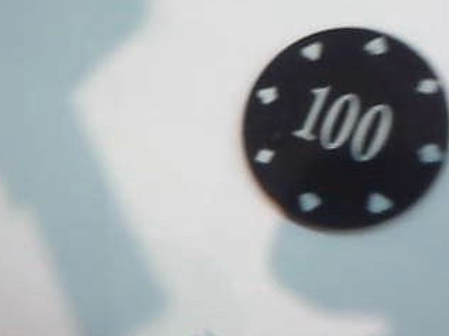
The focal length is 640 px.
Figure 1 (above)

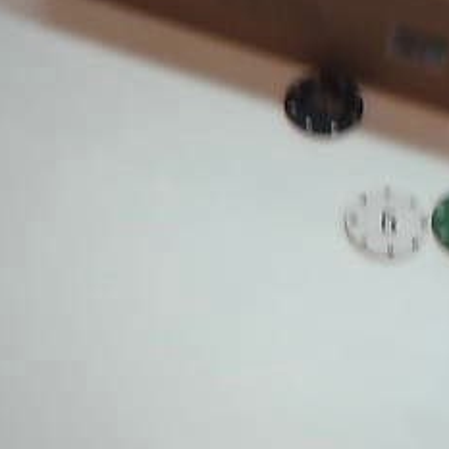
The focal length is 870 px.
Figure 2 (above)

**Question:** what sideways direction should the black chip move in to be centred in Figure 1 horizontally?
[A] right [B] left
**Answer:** B

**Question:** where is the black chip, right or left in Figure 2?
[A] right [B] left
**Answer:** A

